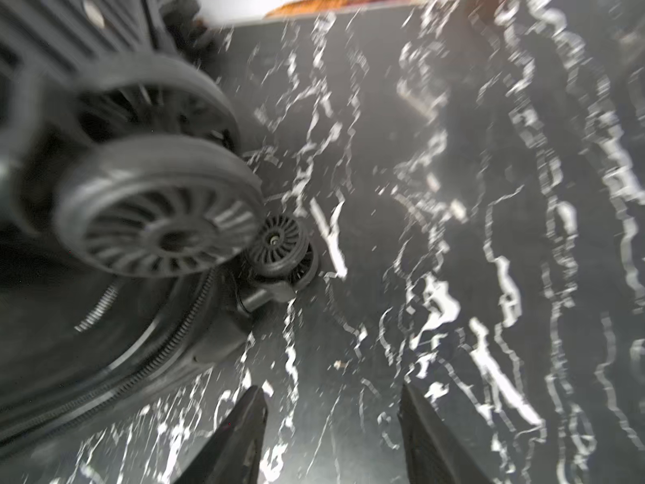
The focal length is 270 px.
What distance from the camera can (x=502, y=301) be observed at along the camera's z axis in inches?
8.19

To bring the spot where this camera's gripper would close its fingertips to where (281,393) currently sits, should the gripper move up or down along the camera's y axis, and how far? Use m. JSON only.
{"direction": "down", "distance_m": 0.061}

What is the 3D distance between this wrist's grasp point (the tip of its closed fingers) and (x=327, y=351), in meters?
0.129

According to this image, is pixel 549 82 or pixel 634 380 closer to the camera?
pixel 634 380

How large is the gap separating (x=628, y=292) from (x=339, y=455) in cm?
24.4

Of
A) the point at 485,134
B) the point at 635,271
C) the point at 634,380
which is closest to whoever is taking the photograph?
the point at 634,380

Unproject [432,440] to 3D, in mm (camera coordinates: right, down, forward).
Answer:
(28, 46, 66)

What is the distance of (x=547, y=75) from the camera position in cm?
27.1

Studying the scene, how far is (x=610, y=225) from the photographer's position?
0.212m

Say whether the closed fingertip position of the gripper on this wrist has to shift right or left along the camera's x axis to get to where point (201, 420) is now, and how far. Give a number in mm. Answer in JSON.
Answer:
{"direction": "left", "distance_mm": 101}

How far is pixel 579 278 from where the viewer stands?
0.666 ft

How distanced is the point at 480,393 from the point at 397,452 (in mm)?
71

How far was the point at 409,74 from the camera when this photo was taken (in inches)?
11.96

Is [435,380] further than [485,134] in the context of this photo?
No

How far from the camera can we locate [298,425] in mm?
206

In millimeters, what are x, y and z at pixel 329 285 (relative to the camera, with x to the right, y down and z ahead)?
(6, 36, 238)

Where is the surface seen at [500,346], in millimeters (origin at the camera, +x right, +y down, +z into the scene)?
(135, 74, 198)

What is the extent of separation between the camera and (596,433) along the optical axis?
0.171m

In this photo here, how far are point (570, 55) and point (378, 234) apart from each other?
27.2cm

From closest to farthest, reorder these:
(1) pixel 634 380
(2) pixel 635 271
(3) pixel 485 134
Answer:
(1) pixel 634 380, (2) pixel 635 271, (3) pixel 485 134

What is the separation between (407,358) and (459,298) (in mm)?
62

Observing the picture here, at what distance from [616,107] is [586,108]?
25 millimetres

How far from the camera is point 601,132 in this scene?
0.786 feet

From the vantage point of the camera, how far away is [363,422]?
0.651 feet

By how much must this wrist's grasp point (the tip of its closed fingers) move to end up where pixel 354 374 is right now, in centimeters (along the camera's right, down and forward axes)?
(2.1, 4.5, 11.6)

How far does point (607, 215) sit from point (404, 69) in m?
0.235

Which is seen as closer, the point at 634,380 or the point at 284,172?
the point at 634,380
